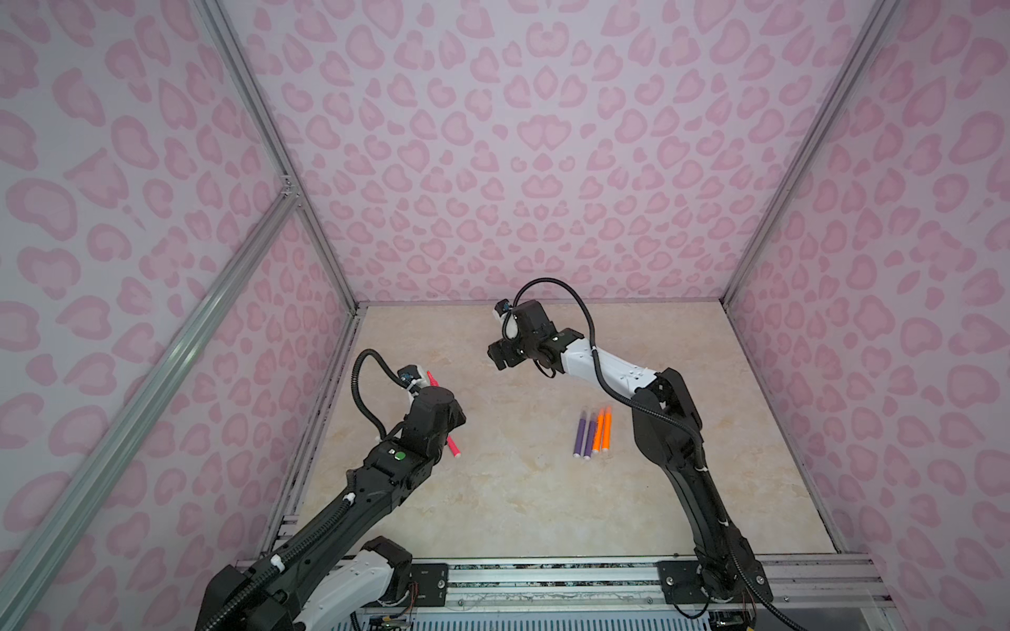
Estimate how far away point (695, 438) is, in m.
0.621
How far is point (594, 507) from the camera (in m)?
0.846
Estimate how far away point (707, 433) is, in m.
0.954
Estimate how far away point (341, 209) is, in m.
1.017
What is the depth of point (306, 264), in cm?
103.5
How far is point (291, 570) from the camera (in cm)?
42.7
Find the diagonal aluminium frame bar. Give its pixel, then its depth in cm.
(280, 212), 87.1 cm
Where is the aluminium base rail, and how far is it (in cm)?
(465, 586), 76.0 cm
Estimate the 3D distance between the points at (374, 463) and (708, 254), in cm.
103.9
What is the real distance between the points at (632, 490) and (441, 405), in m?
0.506
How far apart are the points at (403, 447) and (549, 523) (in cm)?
39.7
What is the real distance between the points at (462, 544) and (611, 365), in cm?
48.3
